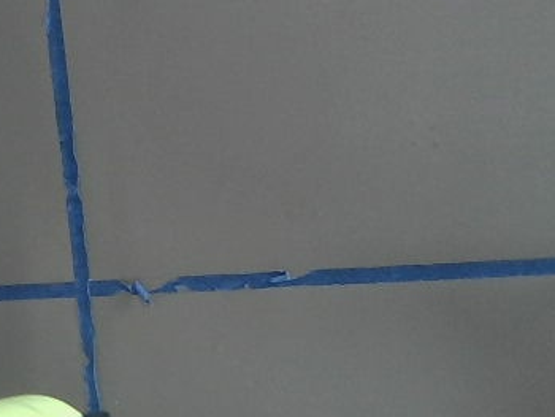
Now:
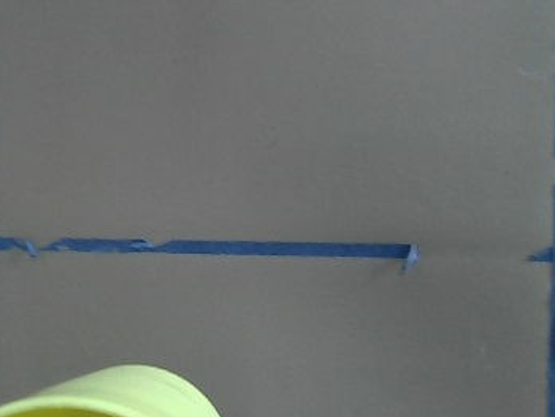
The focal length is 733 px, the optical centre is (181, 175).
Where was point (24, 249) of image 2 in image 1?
[133, 293]
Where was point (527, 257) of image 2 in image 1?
out of view
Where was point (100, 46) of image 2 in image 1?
[212, 42]
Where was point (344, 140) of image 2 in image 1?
[524, 137]
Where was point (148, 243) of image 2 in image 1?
[287, 275]
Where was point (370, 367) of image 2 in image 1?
out of view
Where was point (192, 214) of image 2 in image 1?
[340, 238]
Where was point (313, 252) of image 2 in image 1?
[490, 273]
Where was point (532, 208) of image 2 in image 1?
out of view
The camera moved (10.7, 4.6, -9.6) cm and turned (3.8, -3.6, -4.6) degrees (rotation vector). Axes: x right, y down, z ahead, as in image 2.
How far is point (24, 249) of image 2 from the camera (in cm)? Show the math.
In image 1: (133, 293)
Lens distortion: small
Without the rotation = (133, 293) rotated by (-3.8, 3.6, 4.6) degrees = (167, 341)
Shift in x = 167 − 24 = 143 px
Pixels from centre = 167 − 181 = -14 px
Depth = (focal length × move right − pixels from centre × move ahead) / shift = (733 × 10.7 − (-14) × (-9.6)) / 143 = (7843.1 − 134.4) / 143 = 7708.7 / 143 = 53.9 cm
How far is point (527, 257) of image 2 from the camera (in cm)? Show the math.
In image 1: out of view, so can't triangulate
Depth ≈ 47.3 cm
